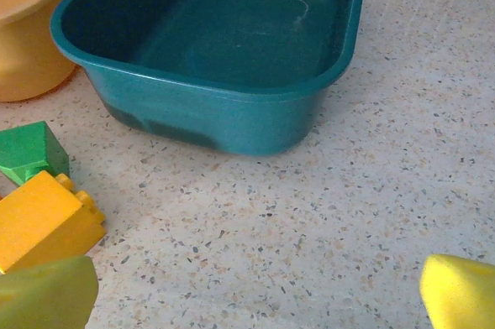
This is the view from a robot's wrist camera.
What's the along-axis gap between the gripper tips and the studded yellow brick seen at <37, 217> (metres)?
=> 0.045 m from the fingertips.
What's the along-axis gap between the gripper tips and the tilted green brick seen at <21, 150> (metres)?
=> 0.077 m from the fingertips.
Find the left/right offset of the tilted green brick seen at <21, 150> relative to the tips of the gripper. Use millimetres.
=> That's 117 mm to the left.
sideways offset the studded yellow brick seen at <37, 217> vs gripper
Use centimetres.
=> Just about 9.5 cm to the left.
